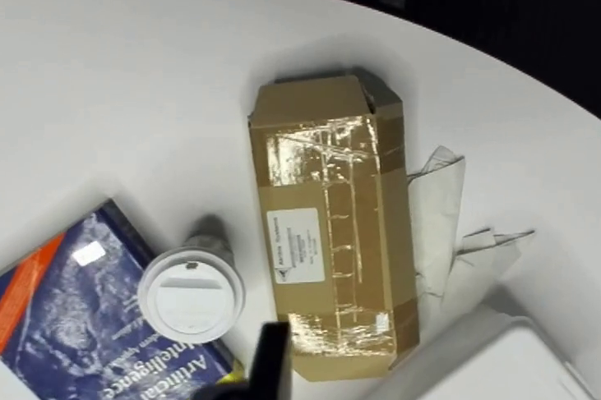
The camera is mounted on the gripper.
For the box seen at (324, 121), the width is 5.6 inches.
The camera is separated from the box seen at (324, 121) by 21.5 inches.
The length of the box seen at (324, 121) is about 11.9 inches.
